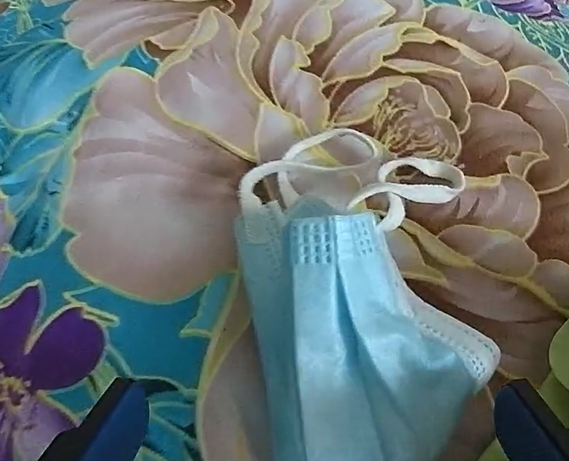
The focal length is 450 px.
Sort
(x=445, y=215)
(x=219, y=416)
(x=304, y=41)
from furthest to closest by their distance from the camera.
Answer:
(x=304, y=41) > (x=445, y=215) > (x=219, y=416)

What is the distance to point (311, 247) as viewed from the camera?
0.11 meters

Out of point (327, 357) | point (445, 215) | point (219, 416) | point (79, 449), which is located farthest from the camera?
point (445, 215)

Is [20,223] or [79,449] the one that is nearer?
[79,449]

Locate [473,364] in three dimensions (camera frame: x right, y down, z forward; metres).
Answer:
(0.050, 0.036, 0.109)

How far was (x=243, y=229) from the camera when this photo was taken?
0.13 metres

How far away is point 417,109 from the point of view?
18.4 centimetres

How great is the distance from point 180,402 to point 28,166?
0.12 metres

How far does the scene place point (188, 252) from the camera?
0.15m

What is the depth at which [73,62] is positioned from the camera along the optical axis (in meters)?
0.20

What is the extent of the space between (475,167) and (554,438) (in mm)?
120

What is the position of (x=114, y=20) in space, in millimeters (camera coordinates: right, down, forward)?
(-93, -114, 211)

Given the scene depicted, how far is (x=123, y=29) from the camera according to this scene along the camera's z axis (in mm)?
206

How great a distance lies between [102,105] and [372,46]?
0.424ft

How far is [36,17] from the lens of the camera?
22.3 centimetres

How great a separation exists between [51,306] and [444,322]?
13.1 centimetres

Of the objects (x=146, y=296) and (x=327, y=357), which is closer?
(x=327, y=357)

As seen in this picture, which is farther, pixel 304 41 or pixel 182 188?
pixel 304 41

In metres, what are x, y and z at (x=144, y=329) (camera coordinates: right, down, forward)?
(-0.047, 0.032, 0.141)

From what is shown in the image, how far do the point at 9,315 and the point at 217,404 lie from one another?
0.279 ft

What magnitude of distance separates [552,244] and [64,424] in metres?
0.19

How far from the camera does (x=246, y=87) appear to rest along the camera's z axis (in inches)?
7.39

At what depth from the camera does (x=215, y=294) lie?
0.485 ft
